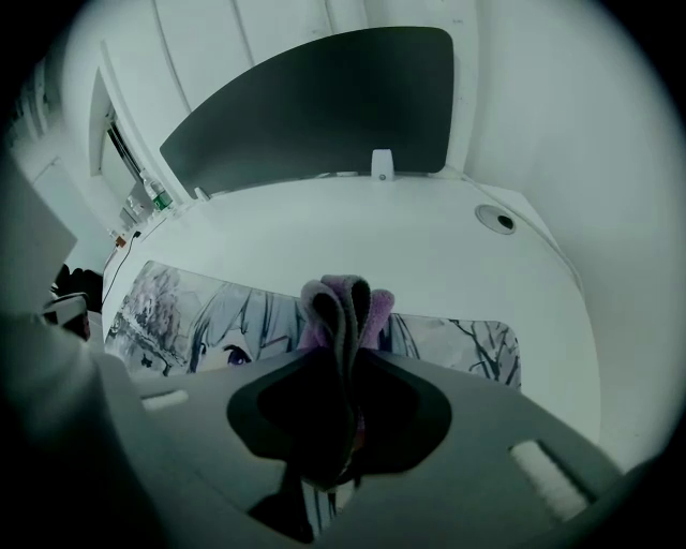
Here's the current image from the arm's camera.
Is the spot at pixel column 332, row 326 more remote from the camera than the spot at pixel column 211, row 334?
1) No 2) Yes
1) No
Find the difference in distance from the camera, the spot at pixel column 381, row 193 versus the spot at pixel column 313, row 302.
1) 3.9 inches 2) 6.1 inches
2) 6.1 inches
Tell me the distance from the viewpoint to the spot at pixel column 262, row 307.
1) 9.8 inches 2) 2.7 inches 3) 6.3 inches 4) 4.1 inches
3) 6.3 inches
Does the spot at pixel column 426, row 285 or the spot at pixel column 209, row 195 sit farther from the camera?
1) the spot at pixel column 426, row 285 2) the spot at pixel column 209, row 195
2) the spot at pixel column 209, row 195
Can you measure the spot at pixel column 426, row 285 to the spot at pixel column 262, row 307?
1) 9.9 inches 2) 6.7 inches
2) 6.7 inches
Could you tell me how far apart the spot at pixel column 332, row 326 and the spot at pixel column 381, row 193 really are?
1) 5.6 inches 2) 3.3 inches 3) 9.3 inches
3) 9.3 inches
